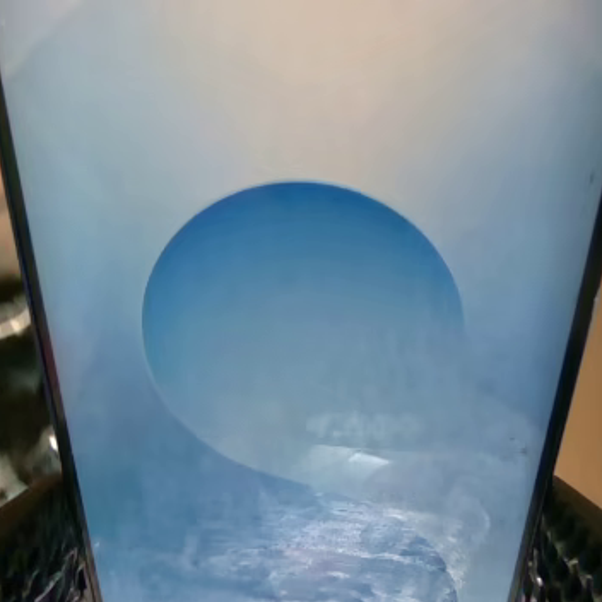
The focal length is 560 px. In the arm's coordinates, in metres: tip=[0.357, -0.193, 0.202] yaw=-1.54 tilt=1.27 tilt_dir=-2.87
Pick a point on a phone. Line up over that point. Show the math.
Phone: pixel (315, 173)
Going straight down, the gripper lands at: (305, 505)
Gap right in the image ≈ 0.033 m
Gap up in the image ≈ 0.022 m
Image right, in the arm's axes = (cos(yaw), sin(yaw)) = (cos(-1.54), sin(-1.54)) = (0.031, -1.000)
Image up, in the arm's axes = (-sin(yaw), cos(yaw)) = (1.000, 0.031)
Move = gap right × image right + gap up × image up = 0.033 × (0.031, -1.000) + 0.022 × (1.000, 0.031) = (0.023, -0.032) m
Target = tip + move = (0.357, -0.193) + (0.023, -0.032) = (0.380, -0.225) m
Distance to move = √(0.023² + (-0.032)²) = 0.039 m
Lined up to begin with (within 0.02 m)? 0.039 ≥ 0.02, so no
